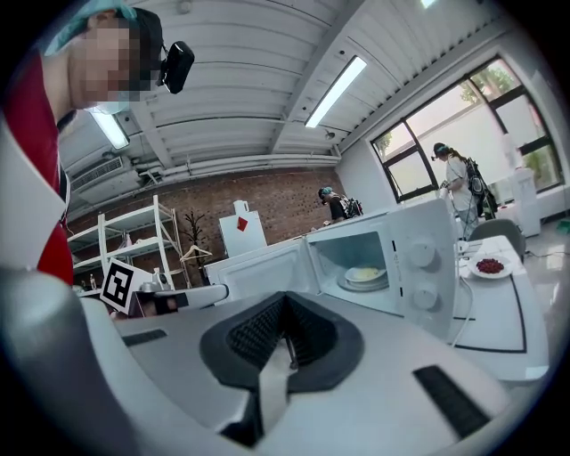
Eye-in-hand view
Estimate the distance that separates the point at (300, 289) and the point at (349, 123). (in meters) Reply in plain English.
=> roughly 3.51 m
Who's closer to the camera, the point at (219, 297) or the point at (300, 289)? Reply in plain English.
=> The point at (219, 297).
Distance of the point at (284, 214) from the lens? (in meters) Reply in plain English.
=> Approximately 2.80 m.
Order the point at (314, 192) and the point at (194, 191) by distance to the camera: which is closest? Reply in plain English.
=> The point at (194, 191), it seems.
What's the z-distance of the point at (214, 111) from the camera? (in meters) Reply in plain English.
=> About 1.45 m from the camera.
